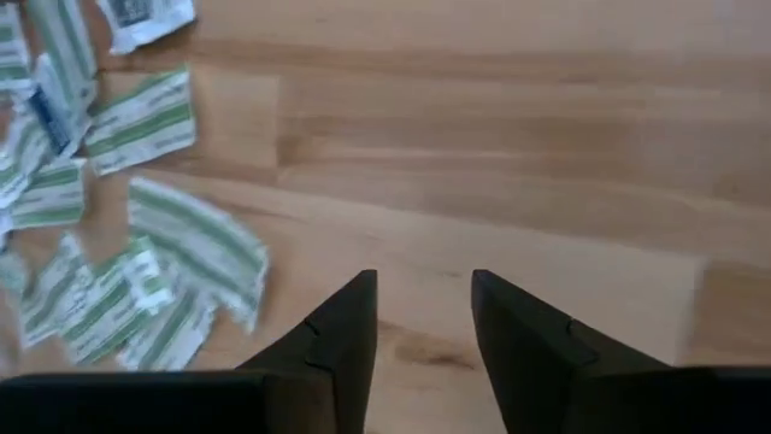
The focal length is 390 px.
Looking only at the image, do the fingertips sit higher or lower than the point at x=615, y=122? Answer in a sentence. The fingertips are lower in the image.
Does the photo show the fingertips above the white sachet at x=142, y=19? No.
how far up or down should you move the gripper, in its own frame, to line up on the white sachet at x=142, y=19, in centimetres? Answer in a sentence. For the arm to point straight at the white sachet at x=142, y=19, its up/down shift in gripper coordinates is 7.7 cm up.
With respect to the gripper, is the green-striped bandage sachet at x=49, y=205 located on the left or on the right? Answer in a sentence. The lateral correction needed for the green-striped bandage sachet at x=49, y=205 is to the left.
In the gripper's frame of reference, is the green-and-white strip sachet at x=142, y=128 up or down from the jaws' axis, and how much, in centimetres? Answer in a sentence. The up/down move of the end effector in its own frame that lines it up with the green-and-white strip sachet at x=142, y=128 is 3.1 cm up.
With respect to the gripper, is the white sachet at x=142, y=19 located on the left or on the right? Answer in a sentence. The lateral correction needed for the white sachet at x=142, y=19 is to the left.
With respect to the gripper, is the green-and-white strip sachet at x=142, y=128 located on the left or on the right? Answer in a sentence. The lateral correction needed for the green-and-white strip sachet at x=142, y=128 is to the left.
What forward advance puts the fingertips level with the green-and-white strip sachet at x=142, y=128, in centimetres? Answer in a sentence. Counting only the direction the gripper points, the green-and-white strip sachet at x=142, y=128 is ahead of the jaw tips by 9.0 cm.
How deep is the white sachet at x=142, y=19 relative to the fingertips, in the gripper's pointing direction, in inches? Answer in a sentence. For the fingertips to be even with the white sachet at x=142, y=19, the arm must advance 3.7 in.
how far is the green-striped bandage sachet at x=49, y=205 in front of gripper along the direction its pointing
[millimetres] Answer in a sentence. The approach depth from the fingertips to the green-striped bandage sachet at x=49, y=205 is about 112 mm.
